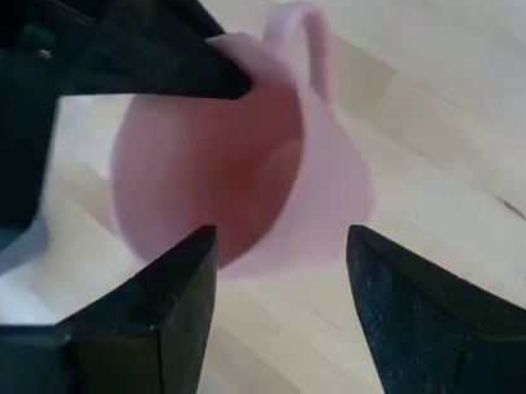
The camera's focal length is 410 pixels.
[request] Does the TCP fall short of the pink mug after 15 centimetres along its heading?
(1) No
(2) Yes
[reply] 1
[request] How far left or right of the fingertips is the pink mug?
(1) left 3.7 centimetres
(2) right 3.7 centimetres
[reply] 1
